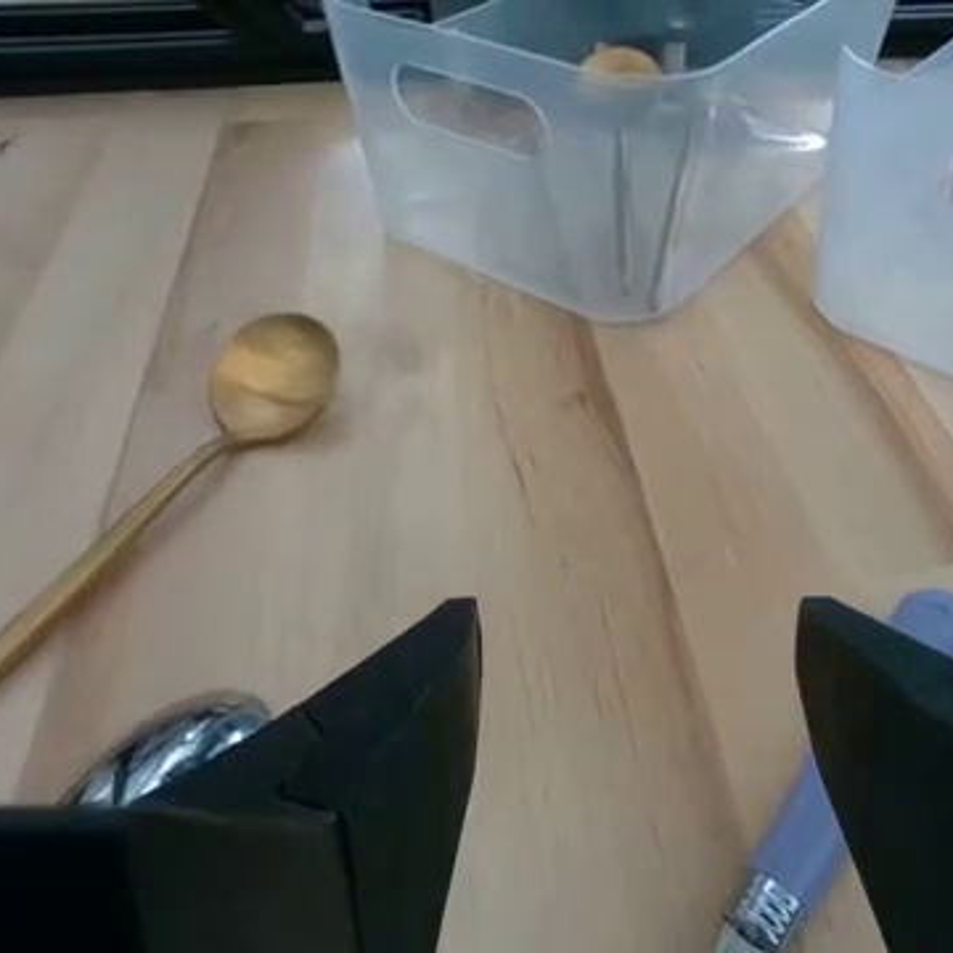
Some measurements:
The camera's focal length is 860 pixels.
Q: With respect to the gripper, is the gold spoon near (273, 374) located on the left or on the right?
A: left
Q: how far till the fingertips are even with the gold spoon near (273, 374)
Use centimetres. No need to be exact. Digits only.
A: 13
